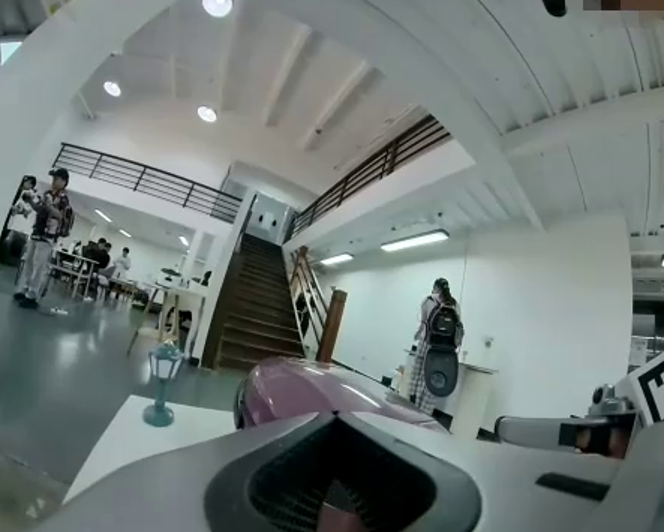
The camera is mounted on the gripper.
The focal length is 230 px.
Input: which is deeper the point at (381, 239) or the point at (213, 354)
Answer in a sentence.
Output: Of the point at (381, 239) and the point at (213, 354), the one sitting further away is the point at (381, 239).
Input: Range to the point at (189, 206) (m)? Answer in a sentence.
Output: In camera coordinates, the point at (189, 206) has a depth of 5.79 m.
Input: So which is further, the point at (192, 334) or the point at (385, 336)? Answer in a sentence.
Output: Between the point at (192, 334) and the point at (385, 336), the greater distance from the camera belongs to the point at (385, 336).
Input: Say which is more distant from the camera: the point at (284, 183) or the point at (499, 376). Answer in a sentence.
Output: Of the point at (284, 183) and the point at (499, 376), the camera is farther from the point at (284, 183).
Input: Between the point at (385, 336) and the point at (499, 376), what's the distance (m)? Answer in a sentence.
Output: The distance separating the point at (385, 336) and the point at (499, 376) is roughly 1.95 m.
